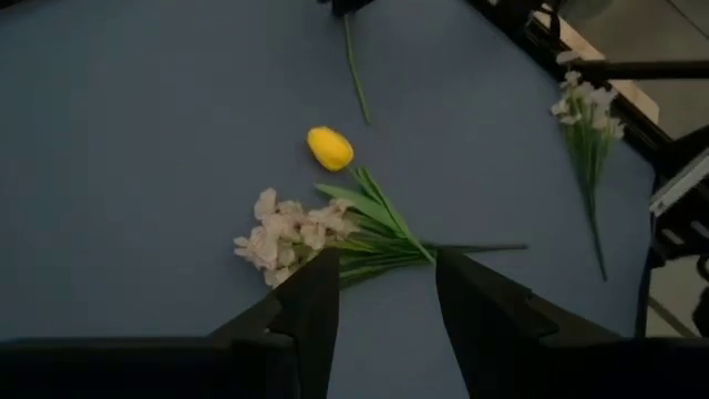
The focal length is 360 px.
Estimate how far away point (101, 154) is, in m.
0.28
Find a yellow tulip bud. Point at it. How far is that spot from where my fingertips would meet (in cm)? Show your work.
Where the fingertips would meet: pixel (390, 265), depth ≈ 11.0 cm
Yellow tulip bud: pixel (330, 147), depth ≈ 34.3 cm
Ahead = object depth - fingertip depth = 34.3 - 11.0 = 23.3 cm
Right of the fingertips ≈ -3.5 cm
Down from the fingertips ≈ -7.2 cm
Total distance = sqrt(ahead^2 + right^2 + down^2) = sqrt(23.3^2 + (-3.5)^2 + (-7.2)^2) = 24.6 cm
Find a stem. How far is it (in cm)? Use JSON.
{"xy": [348, 37], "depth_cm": 44.8}
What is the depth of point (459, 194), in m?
0.42
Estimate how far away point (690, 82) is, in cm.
52.4
